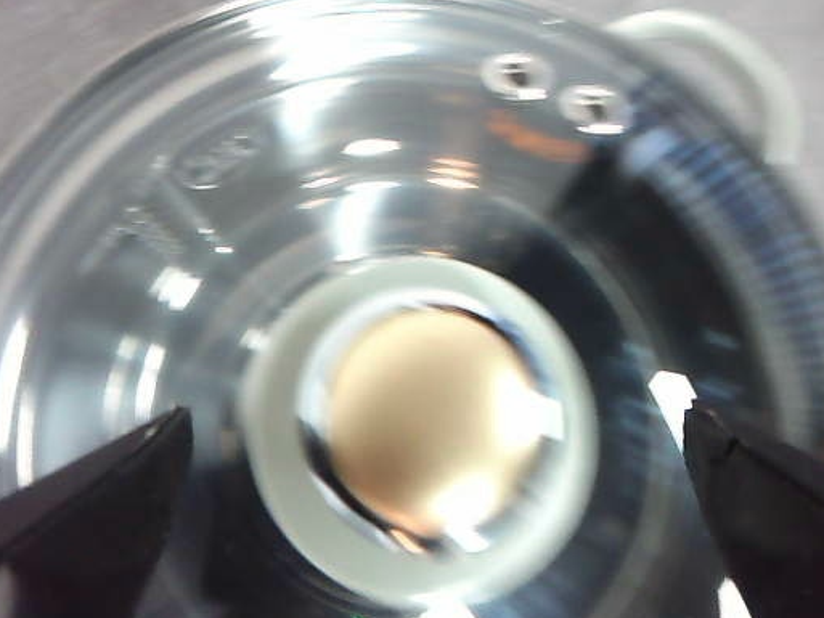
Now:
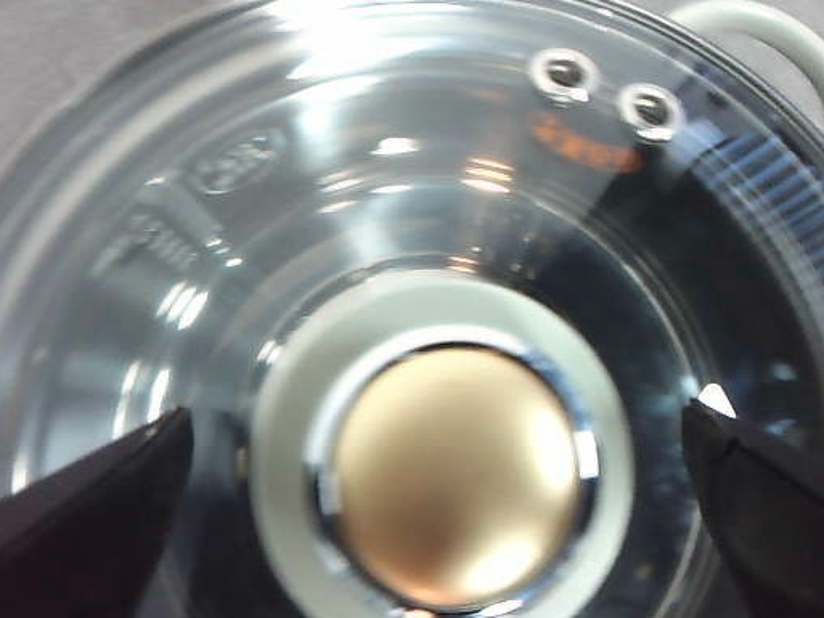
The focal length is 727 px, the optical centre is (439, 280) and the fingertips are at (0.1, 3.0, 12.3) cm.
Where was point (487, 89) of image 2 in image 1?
[448, 91]
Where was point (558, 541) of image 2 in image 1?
[519, 478]
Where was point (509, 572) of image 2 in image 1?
[479, 507]
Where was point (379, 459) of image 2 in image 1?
[370, 406]
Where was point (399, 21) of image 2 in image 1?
[364, 29]
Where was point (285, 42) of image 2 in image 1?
[260, 48]
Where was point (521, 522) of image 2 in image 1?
[490, 458]
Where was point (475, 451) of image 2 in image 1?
[450, 397]
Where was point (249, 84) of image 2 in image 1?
[229, 86]
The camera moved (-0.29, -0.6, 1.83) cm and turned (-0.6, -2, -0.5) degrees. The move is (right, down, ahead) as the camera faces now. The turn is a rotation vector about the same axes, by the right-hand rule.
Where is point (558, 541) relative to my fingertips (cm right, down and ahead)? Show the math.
Same point in image 1: (519, 478)
Lens distortion: small
Without the rotation = (519, 478) rotated by (0.6, 2, 0.5) degrees = (543, 472)
Shift in y = 472 - 541 = -69 px
Pixels from centre = 472 - 280 = 192 px
Depth = (focal length * move down - pixels from centre * move ahead) / shift = (727 * (-0.6) - 192 * 1.83) / (-69) = (-436.2 - 351.36) / (-69) = -787.56 / (-69) = 11.4 cm
Right of the camera = (x - centre x) * depth / focal length = (558 - 439) * 11.4 / 727 = 1.9 cm
Down from the camera = (y - centre y) * depth / focal length = (541 - 280) * 11.4 / 727 = 4.1 cm
From the fingertips = (right, down, depth) - fingertips = (1.9, 4.1, 11.4) - (0.1, 3.0, 12.3) = (1.8, 1.1, -0.9) cm
Would the fingertips close on that exact spot? yes
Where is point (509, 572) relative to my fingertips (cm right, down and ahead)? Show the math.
Same point in image 1: (479, 507)
Lens distortion: small
Without the rotation = (479, 507) rotated by (0.6, 2, 0.5) degrees = (502, 500)
Shift in y = 500 - 572 = -72 px
Pixels from centre = 500 - 280 = 220 px
Depth = (focal length * move down - pixels from centre * move ahead) / shift = (727 * (-0.6) - 220 * 1.83) / (-72) = (-436.2 - 402.6) / (-72) = -838.8 / (-72) = 11.6 cm
Right of the camera = (x - centre x) * depth / focal length = (509 - 439) * 11.6 / 727 = 1.1 cm
Down from the camera = (y - centre y) * depth / focal length = (572 - 280) * 11.6 / 727 = 4.7 cm
From the fingertips = (right, down, depth) - fingertips = (1.1, 4.7, 11.6) - (0.1, 3.0, 12.3) = (1.0, 1.7, -0.7) cm
Would the fingertips close on that exact spot? maybe
